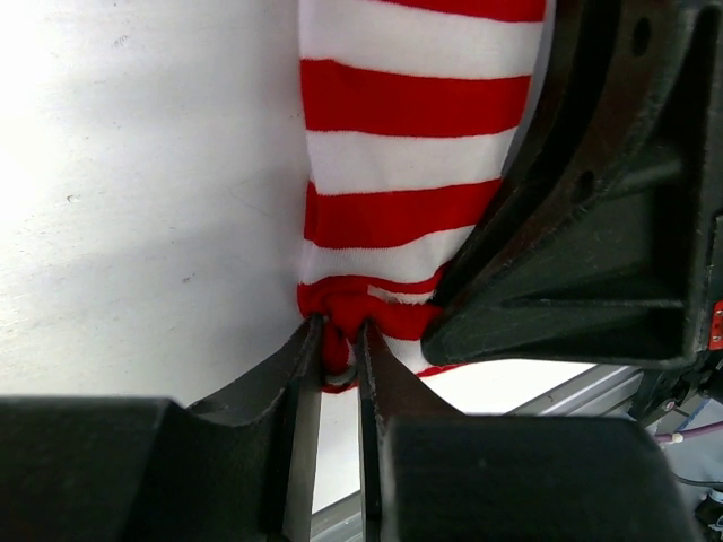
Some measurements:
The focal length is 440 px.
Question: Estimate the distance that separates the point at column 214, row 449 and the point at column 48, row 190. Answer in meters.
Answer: 0.086 m.

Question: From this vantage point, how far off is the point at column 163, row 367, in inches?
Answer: 5.3 in.

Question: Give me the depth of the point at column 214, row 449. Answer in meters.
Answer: 0.045 m.

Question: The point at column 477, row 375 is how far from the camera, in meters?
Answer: 0.219 m.

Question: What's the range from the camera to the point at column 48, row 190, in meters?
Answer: 0.099 m.

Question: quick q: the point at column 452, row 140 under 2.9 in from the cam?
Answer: No.

